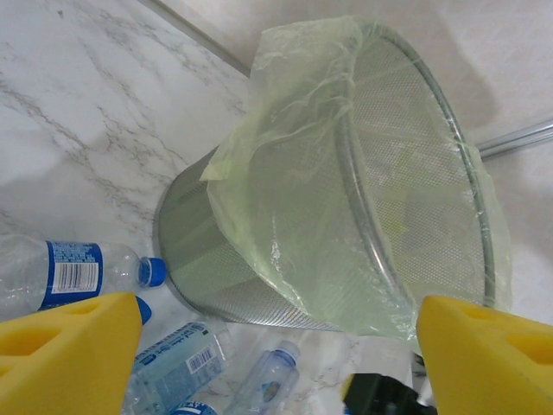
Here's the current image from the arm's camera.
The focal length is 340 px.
What is the depth separation between point (318, 68) and point (404, 140), the farther of the two, in centimetres? Return JSON.
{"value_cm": 19.3}

Distance of point (318, 68) relative to point (191, 270), in centimetres? Return JSON.
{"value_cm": 22.8}

point (191, 270) further than 20 cm from cam
Return JSON.
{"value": true}

Out of point (411, 42) and point (269, 106), which one is the farther away? Return JSON.
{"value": "point (411, 42)"}

What distance is point (178, 62) from the camera at, in centimetres? Return JSON.
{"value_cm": 48.0}

